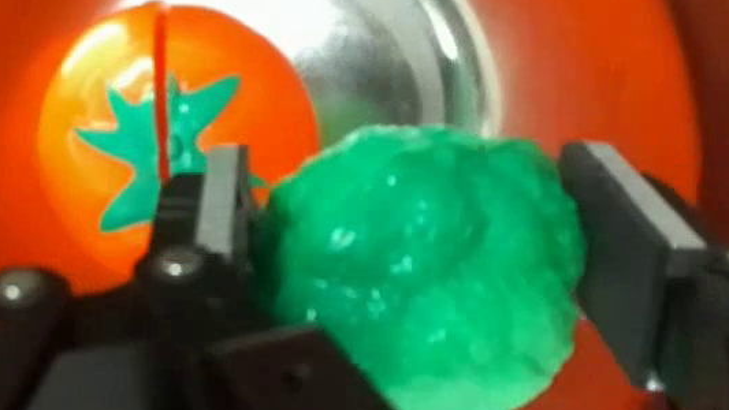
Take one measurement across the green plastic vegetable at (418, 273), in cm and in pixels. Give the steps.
Actual size ≈ 4.5 cm
Edge pixels: (268, 258), (575, 289)
Size in the image = √((575 - 268)² + (289 - 258)²) = 309 px
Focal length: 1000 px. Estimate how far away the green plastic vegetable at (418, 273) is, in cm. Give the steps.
Distance = focal length · actual size / size in the image = 1000 · 4.5 / 309 = 14.6 cm
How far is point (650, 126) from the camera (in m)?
0.196
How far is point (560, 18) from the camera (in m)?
0.208
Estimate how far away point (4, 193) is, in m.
0.224
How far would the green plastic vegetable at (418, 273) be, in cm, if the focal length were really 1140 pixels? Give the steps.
Distance = focal length · actual size / size in the image = 1140 · 4.5 / 309 = 16.6 cm
